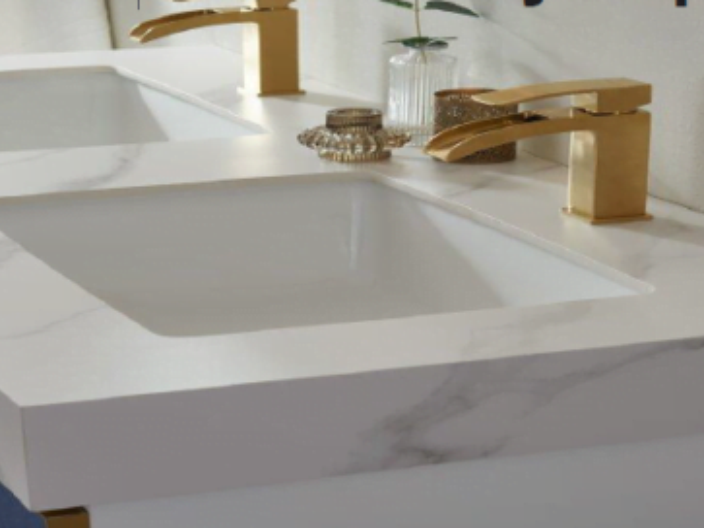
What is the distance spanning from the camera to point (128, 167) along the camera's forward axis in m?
1.55

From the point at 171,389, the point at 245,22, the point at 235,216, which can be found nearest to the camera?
the point at 171,389

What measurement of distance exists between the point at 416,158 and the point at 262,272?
0.65 feet

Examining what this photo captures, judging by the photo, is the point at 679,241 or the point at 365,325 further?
the point at 679,241

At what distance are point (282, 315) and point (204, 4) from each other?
92cm

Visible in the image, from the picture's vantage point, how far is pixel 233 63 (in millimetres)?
2200

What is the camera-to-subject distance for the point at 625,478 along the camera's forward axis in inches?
41.4

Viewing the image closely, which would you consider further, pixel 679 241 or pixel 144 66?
pixel 144 66

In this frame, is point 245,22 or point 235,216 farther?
point 245,22

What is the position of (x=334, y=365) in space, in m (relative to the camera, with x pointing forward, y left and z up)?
(0.98, 0.01, -0.06)

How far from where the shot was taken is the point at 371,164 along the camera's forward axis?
156 cm

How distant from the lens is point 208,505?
976 millimetres

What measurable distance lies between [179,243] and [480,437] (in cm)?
55

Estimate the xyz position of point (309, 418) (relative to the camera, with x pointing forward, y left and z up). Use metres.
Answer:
(0.96, 0.02, -0.09)

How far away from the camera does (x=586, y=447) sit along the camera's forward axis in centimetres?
103

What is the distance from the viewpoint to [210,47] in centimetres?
233

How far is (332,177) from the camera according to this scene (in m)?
1.52

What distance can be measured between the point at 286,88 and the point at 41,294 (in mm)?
852

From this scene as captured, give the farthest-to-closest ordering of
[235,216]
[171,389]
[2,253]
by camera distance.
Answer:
[235,216], [2,253], [171,389]

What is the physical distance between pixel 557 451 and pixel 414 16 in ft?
2.87

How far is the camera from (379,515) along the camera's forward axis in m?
1.01

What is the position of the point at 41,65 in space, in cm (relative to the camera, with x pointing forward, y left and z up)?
(215, 40, 25)

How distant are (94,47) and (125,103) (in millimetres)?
520
